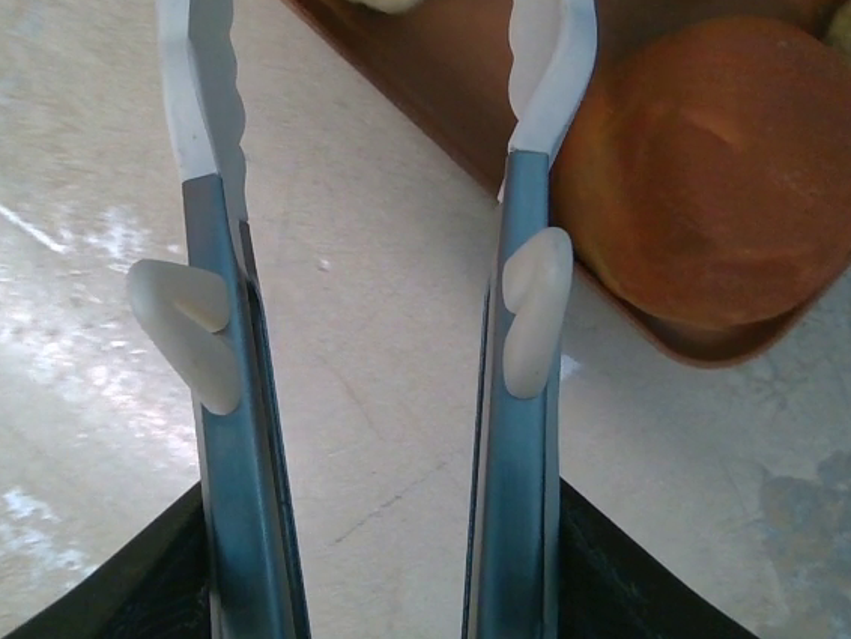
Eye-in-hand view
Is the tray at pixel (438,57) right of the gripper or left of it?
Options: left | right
right
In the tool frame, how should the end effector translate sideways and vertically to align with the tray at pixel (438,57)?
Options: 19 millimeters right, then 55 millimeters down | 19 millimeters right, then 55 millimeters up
19 millimeters right, then 55 millimeters up
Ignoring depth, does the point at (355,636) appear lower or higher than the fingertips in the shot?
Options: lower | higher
lower
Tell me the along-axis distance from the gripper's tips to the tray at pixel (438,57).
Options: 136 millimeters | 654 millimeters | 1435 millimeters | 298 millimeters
136 millimeters
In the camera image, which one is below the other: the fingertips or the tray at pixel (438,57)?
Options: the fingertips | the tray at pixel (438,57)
the fingertips
